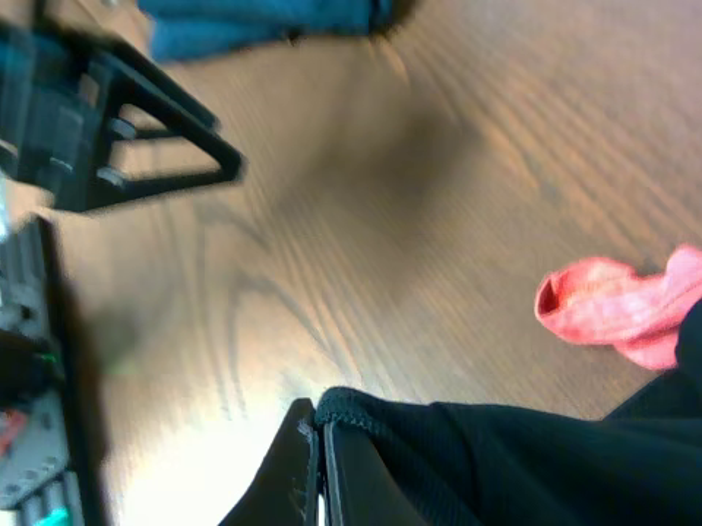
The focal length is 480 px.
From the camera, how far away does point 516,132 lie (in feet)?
1.175

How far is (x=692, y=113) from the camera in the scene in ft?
1.052

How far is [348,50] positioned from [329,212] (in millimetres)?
187

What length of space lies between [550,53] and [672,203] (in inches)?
6.17

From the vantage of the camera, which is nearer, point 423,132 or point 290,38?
point 423,132

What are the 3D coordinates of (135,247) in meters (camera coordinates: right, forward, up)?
(-0.207, 0.440, 0.015)

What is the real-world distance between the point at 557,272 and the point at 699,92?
157 mm

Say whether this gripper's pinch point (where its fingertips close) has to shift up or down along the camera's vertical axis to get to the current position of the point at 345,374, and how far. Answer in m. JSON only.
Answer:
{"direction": "down", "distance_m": 0.040}

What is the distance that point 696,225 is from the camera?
0.289 meters

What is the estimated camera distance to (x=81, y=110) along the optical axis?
18.1 centimetres

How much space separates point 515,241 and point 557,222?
0.029 metres

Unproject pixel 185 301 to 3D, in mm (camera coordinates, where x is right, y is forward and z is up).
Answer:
(-140, 390, -33)

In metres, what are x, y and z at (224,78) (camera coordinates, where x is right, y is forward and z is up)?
(-0.139, 0.511, 0.203)

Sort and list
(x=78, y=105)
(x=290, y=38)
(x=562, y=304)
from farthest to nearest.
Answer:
1. (x=290, y=38)
2. (x=562, y=304)
3. (x=78, y=105)

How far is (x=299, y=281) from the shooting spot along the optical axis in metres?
0.363

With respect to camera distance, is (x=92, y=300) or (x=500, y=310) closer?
(x=500, y=310)

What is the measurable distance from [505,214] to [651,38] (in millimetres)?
173

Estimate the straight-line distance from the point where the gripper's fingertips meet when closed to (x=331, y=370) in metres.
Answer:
0.231

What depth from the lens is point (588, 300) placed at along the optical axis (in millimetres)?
267

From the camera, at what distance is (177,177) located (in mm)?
220

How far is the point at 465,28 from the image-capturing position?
42.3 centimetres

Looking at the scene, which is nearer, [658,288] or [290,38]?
[658,288]

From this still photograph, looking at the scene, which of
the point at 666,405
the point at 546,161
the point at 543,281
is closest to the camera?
the point at 666,405

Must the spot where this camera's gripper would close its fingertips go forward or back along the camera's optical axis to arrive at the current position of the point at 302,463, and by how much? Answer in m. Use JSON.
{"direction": "back", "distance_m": 0.028}

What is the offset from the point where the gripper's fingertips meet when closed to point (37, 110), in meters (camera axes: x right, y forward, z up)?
(-0.122, 0.090, 0.097)

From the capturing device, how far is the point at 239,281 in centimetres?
38.1

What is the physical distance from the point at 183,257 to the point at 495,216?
261 millimetres
